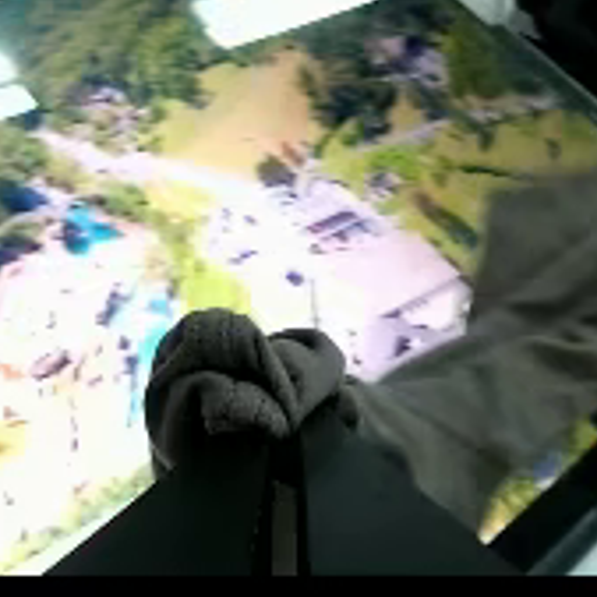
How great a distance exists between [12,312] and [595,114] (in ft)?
2.792

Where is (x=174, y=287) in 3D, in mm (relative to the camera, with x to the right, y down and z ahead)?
(-120, -10, 821)

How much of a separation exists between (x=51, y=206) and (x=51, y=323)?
0.137 meters

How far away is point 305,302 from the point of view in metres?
0.855

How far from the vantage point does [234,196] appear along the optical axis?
91.2cm

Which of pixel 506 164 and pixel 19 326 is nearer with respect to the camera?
pixel 19 326

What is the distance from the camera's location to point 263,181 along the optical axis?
0.935 m

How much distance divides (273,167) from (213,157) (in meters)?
0.069

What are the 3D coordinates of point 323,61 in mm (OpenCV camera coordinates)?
(32, -303, 1084)

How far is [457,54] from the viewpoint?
118.2cm

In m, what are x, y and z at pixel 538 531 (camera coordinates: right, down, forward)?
(0.223, 0.217, 0.795)

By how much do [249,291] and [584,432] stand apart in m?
0.373

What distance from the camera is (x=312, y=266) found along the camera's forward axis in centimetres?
88.6

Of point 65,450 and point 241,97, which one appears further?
point 241,97

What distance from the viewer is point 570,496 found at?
82.8 centimetres

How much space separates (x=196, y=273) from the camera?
837 millimetres

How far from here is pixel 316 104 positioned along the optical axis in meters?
1.036

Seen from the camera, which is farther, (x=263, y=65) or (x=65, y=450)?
(x=263, y=65)

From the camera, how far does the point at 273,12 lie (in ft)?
3.641

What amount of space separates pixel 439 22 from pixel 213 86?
0.397 metres

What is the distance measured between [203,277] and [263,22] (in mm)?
423
